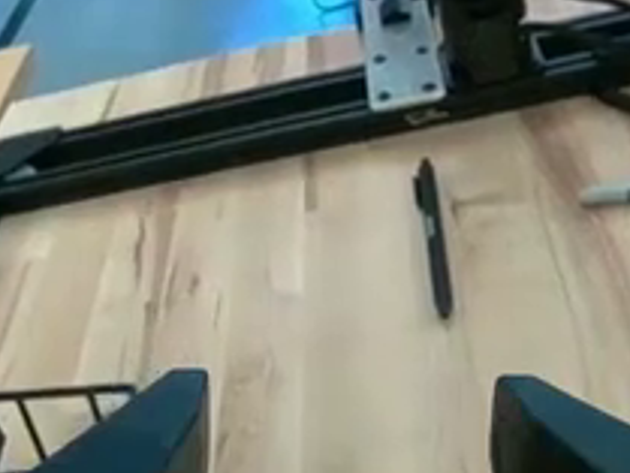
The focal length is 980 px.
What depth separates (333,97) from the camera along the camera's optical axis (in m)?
0.695

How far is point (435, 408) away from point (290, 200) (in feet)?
0.690

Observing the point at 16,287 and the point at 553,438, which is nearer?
the point at 553,438

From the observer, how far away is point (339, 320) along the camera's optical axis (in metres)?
0.530

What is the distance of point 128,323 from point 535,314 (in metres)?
0.232

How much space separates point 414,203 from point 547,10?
8.50 inches

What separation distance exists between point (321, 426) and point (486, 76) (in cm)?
28.4

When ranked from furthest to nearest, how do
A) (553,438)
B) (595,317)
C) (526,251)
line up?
(526,251), (595,317), (553,438)

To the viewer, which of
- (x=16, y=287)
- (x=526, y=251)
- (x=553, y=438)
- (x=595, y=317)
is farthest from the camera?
(x=16, y=287)

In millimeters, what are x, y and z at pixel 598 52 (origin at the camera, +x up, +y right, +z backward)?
(119, 183, -645)

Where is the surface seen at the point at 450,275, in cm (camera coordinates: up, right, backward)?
(-2.1, 7.3, -53.7)

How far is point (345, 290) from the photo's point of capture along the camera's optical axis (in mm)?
549

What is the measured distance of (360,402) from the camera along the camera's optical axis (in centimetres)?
47.9

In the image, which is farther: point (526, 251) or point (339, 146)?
point (339, 146)

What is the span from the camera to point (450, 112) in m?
0.658

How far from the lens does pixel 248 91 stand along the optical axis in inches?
28.32

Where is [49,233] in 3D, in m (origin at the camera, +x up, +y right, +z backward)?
(0.002, -0.184, -0.668)

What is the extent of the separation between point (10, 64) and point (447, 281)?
0.611 meters

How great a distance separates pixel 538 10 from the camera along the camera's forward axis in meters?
0.722

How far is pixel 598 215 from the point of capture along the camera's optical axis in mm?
548

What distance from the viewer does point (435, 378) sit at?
481 millimetres

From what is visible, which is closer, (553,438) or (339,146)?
(553,438)

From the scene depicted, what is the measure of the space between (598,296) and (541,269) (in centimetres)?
3.7
